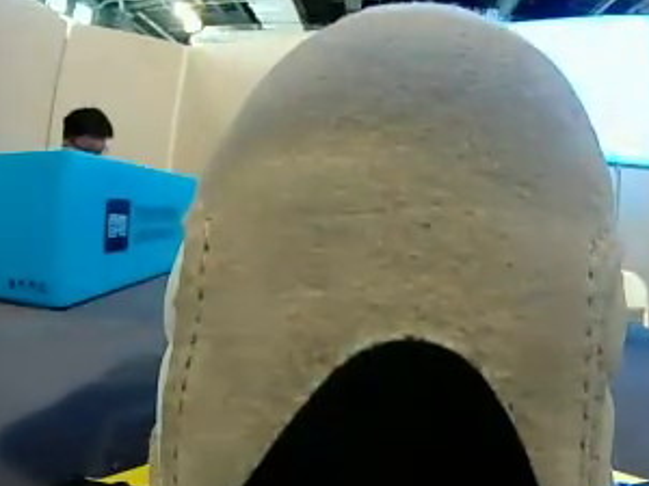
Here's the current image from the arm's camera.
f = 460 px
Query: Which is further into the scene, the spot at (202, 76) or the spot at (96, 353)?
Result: spot at (202, 76)
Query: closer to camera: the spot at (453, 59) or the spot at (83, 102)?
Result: spot at (453, 59)
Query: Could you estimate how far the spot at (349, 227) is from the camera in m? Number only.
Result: 0.06
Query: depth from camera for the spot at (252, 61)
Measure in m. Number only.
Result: 2.59
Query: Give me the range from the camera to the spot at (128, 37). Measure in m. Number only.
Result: 2.38
